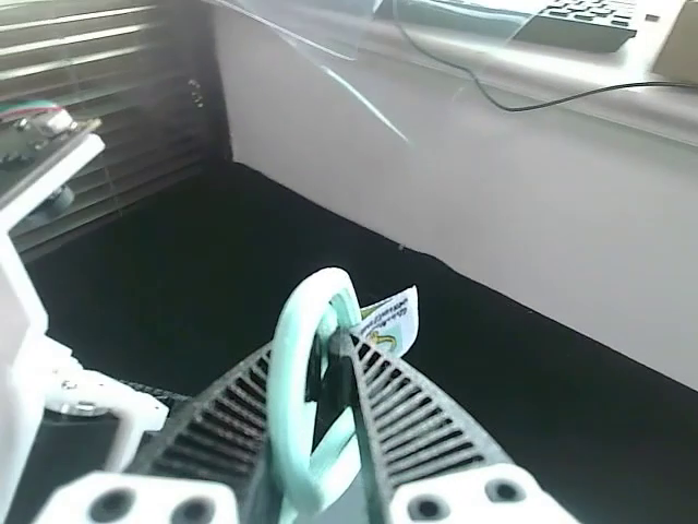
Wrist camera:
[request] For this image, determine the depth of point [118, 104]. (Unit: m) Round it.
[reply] 0.70
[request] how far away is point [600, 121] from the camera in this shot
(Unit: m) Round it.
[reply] 0.39
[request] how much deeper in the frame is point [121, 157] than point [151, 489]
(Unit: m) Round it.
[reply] 0.67
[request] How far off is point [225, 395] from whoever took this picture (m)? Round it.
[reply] 0.10
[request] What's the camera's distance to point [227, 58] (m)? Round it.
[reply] 0.73
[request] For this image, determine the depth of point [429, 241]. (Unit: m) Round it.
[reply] 0.63
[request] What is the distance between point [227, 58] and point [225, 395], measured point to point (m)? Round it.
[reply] 0.73
